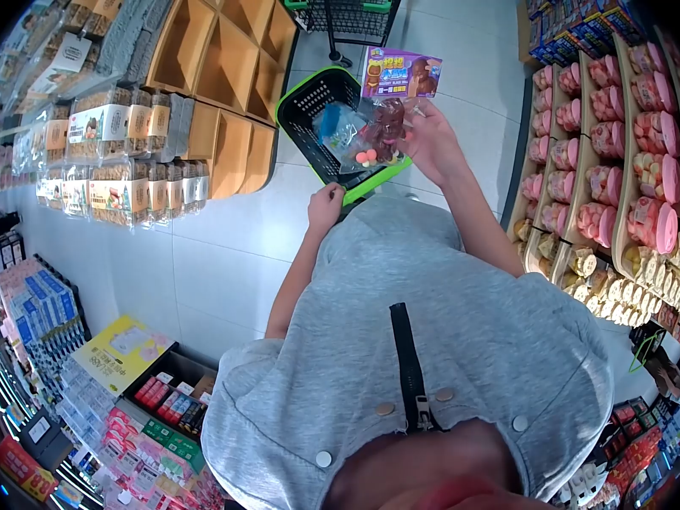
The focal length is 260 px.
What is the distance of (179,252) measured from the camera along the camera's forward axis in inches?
65.87

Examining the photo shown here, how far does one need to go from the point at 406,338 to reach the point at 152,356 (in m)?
2.185

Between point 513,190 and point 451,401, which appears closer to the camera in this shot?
point 451,401

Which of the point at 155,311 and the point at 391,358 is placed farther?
the point at 155,311

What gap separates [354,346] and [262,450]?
13.3cm

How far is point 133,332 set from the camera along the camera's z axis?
1741mm

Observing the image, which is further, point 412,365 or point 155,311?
point 155,311

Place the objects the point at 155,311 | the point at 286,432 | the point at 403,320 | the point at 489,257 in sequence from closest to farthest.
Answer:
the point at 286,432 → the point at 403,320 → the point at 489,257 → the point at 155,311

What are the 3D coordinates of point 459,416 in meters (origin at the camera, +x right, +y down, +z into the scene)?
(0.083, 0.111, 0.141)

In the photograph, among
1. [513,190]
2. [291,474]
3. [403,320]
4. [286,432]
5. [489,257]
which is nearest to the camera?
[291,474]

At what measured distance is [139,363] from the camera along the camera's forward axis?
57.30 inches

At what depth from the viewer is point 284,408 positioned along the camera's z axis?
0.635ft

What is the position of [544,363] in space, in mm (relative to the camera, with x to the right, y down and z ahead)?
(184, 94, 165)

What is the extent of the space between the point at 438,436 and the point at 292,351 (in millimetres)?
152

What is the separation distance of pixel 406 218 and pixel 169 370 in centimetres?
214.2

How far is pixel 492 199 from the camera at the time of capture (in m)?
1.299

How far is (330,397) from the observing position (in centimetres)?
20.4

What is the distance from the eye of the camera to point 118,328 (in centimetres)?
172.7

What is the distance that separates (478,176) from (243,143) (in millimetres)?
1264

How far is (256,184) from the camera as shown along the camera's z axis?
1365 mm

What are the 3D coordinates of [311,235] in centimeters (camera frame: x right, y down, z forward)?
(-6.0, -4.1, 55.3)

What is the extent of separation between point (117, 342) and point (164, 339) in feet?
1.592

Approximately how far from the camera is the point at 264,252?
5.128 feet
